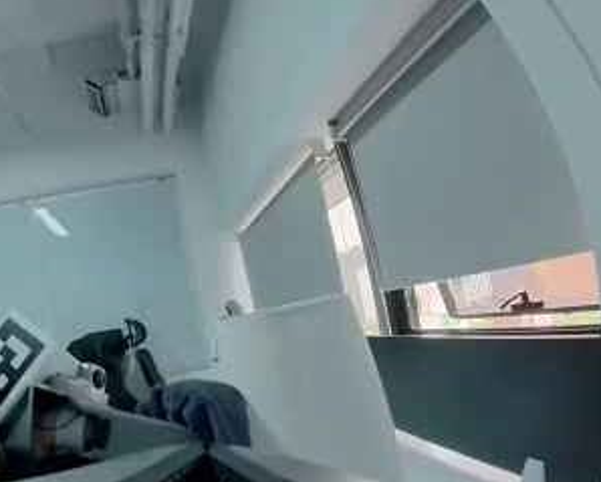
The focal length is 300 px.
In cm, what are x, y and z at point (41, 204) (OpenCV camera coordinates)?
(-205.9, -39.5, 193.7)

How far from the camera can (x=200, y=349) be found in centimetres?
224.6

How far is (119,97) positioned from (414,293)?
2655 millimetres

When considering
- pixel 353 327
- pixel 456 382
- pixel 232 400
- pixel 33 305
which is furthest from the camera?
pixel 33 305

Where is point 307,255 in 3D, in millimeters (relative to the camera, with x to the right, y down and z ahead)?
(35, 66, 1475)

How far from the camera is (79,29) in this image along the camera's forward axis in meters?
2.004

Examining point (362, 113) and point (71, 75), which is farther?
point (71, 75)

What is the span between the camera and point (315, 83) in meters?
1.022

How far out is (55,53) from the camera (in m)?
2.074

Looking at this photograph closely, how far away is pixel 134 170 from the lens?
92.80 inches

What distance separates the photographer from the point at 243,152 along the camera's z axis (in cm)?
173.9

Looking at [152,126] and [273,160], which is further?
[152,126]

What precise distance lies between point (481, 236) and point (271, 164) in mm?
977

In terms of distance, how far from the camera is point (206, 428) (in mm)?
142

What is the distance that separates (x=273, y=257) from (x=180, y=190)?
1.178 metres

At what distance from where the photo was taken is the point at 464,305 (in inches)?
47.44

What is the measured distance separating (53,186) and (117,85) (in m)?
1.004

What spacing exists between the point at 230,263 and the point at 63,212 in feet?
4.839

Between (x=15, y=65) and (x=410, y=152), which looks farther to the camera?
(x=15, y=65)

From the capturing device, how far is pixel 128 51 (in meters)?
1.871

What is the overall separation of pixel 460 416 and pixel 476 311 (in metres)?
0.707

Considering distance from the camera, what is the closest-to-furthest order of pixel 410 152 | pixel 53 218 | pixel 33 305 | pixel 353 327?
pixel 353 327
pixel 410 152
pixel 33 305
pixel 53 218

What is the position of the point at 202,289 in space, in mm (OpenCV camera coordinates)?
(-781, 381, 2348)
